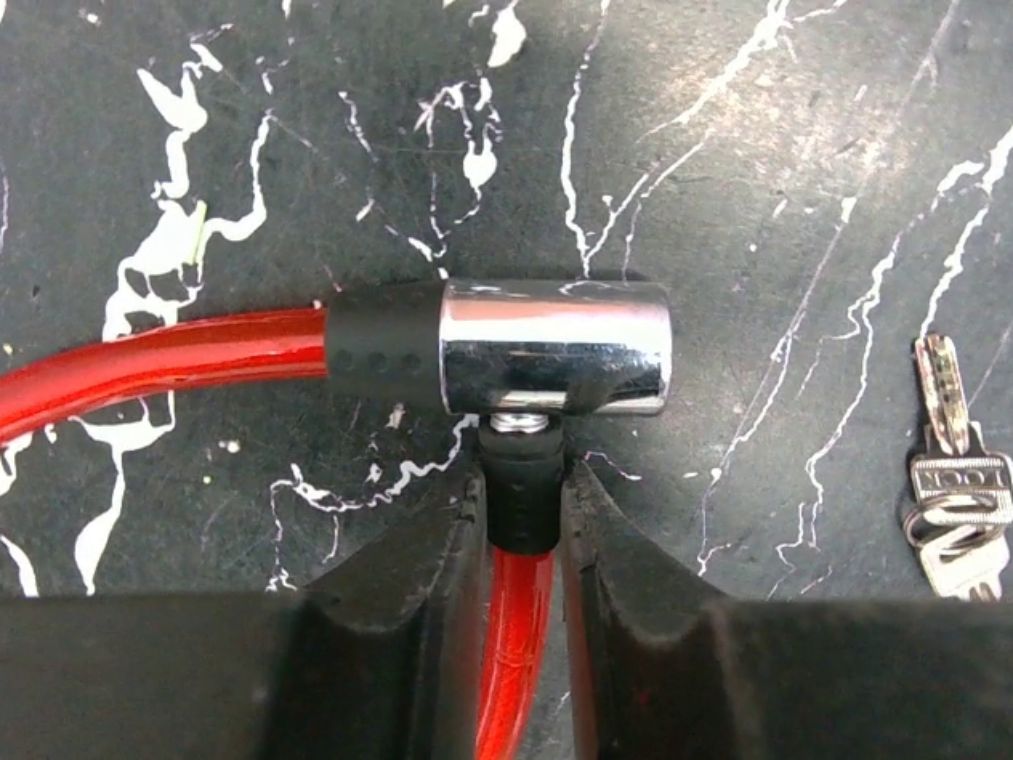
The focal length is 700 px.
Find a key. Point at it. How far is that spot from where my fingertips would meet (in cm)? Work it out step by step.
Where the fingertips would meet: pixel (522, 474), depth: about 14.9 cm
Key: pixel (964, 568), depth: about 15.2 cm
Forward = object depth - fingertip depth = 15.2 - 14.9 = 0.3 cm
Right of the fingertips: about 9.8 cm
Down from the fingertips: about 2.2 cm
Distance = sqrt(forward^2 + right^2 + down^2) = sqrt(0.3^2 + 9.8^2 + 2.2^2) = 10.0 cm
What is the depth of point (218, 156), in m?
0.13
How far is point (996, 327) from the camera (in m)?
0.14
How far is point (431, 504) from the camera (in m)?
0.11
